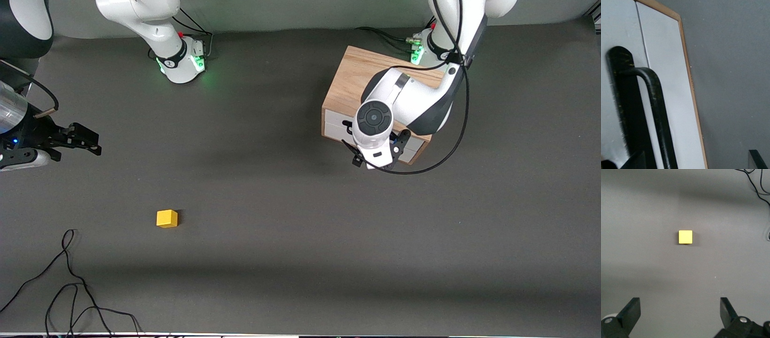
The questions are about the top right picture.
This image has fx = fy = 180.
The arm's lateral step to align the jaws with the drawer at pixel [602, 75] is 7.3 cm left.
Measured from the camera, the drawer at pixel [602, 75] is 13.9 cm away.
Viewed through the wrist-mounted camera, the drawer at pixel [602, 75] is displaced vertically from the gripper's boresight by 8.0 cm up.
